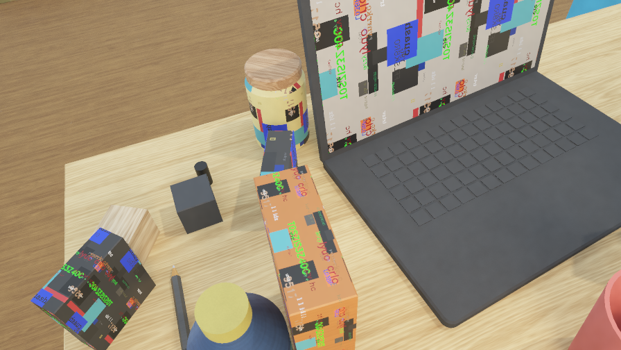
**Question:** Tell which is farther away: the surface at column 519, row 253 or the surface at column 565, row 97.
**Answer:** the surface at column 565, row 97

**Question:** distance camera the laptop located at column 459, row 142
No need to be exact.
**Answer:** 51 cm

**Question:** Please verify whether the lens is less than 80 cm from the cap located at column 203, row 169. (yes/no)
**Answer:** yes

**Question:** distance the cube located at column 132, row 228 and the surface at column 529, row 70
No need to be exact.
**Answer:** 55 cm

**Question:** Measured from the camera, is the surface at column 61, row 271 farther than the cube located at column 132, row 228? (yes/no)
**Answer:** no

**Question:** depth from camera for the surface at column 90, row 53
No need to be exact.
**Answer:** 233 cm

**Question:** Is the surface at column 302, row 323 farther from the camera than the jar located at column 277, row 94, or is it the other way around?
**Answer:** the jar located at column 277, row 94

